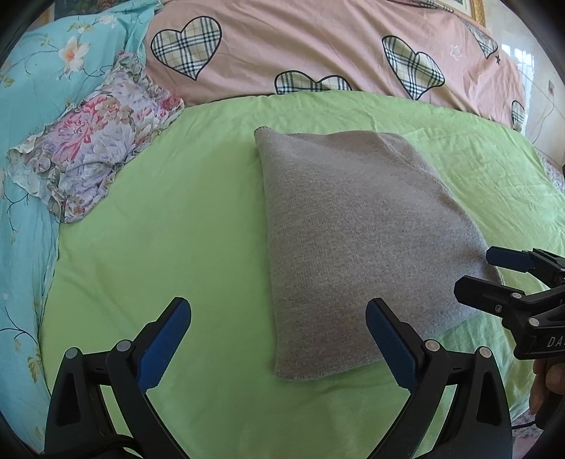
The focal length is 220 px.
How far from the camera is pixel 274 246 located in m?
0.177

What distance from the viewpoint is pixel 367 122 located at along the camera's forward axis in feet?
1.245

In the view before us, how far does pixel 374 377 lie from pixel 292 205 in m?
0.157

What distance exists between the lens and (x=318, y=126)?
1.227 feet

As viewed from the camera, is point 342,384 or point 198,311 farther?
point 198,311

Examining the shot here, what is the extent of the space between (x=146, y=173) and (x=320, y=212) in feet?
1.130

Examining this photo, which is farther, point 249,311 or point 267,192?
point 267,192

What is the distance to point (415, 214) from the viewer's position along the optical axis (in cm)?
16.8

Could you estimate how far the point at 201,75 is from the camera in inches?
16.52

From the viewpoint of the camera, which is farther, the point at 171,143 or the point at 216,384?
the point at 171,143

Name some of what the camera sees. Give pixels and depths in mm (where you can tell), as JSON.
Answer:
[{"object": "green sheet", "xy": [169, 226], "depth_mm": 250}, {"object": "grey knit garment", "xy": [353, 240], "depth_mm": 159}, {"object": "turquoise flowered quilt", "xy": [25, 211]}, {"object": "crumpled floral cloth", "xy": [95, 155]}]

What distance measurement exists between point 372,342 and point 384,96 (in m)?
0.576

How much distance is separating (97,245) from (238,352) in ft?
0.854

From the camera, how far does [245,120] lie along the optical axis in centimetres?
40.4

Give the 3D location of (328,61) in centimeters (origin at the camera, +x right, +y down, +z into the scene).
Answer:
(12.1, -42.7, 39.3)

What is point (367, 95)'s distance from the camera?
43.4 centimetres

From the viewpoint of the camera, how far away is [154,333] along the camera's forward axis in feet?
0.241

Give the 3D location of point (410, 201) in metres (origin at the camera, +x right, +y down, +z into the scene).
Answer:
(0.124, -0.034, 0.176)
